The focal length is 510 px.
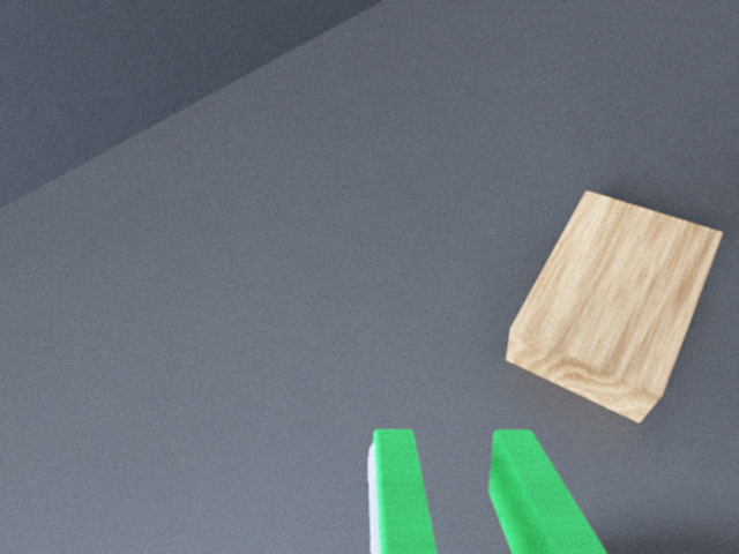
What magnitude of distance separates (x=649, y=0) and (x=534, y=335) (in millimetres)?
204

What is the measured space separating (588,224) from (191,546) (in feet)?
0.483

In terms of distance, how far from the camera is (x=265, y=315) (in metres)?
0.180

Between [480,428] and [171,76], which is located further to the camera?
[171,76]

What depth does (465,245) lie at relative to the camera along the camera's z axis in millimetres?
183

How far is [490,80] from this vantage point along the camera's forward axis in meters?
0.232

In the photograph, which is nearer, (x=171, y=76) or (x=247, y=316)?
(x=247, y=316)

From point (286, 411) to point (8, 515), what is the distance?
8.9cm

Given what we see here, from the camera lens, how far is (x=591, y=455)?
0.452 feet

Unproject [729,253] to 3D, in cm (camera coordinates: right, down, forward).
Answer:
(11.6, -0.8, 16.4)

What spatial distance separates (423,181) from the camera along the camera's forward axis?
0.203m

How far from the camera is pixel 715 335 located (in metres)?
0.150

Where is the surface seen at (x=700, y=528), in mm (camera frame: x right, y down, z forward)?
(81, 61, 125)

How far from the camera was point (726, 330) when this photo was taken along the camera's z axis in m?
0.151

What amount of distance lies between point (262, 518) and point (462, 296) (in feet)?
0.298

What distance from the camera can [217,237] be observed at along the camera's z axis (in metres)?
0.205
